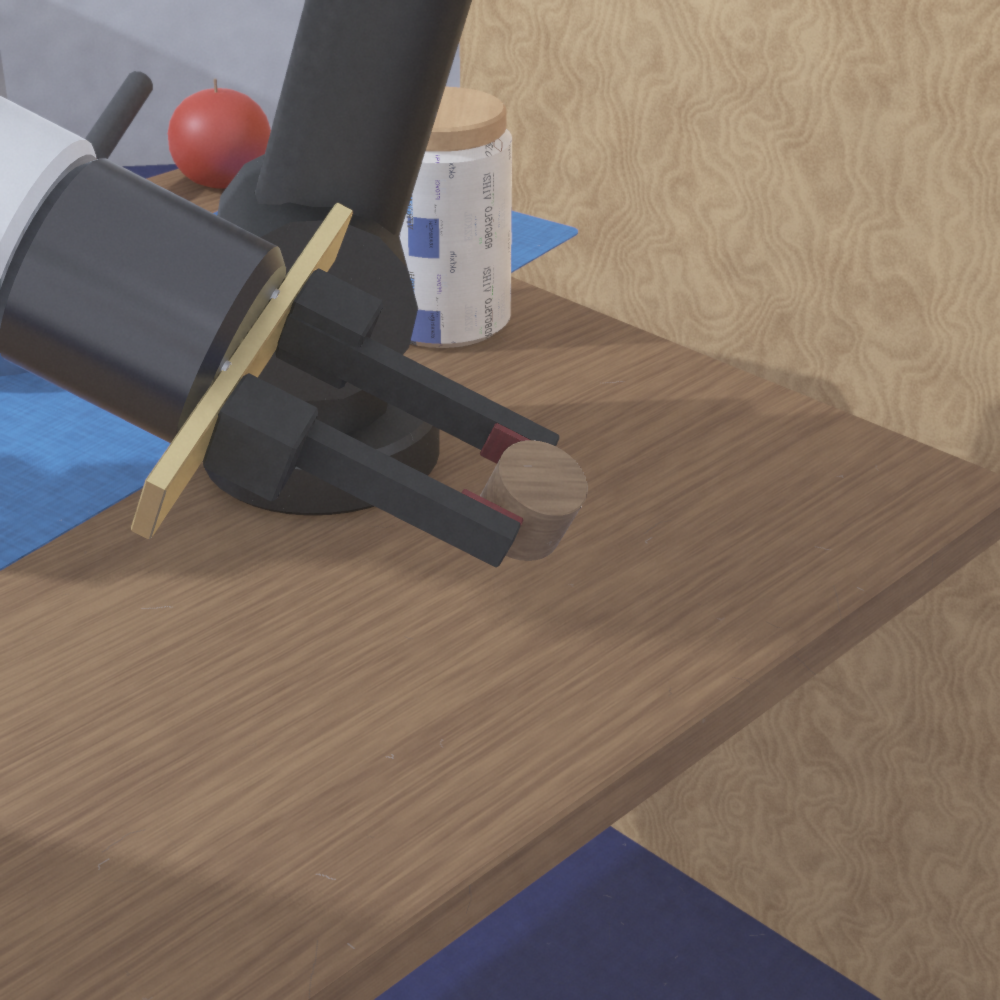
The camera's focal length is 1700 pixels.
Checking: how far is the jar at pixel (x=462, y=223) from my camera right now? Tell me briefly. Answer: Looks like 104.1 cm.
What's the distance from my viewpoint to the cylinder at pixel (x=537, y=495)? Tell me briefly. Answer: Estimated at 47.4 cm.
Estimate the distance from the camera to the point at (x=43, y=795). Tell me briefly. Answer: 72.5 cm from the camera.
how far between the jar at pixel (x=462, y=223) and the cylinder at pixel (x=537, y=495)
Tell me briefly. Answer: Just about 59.2 cm.
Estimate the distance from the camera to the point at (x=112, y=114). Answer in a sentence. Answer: It's roughly 128.1 cm from the lens.
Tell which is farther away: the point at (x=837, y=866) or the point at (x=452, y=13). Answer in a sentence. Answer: It's the point at (x=837, y=866).
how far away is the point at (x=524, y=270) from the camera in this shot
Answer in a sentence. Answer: Its depth is about 160.7 cm.
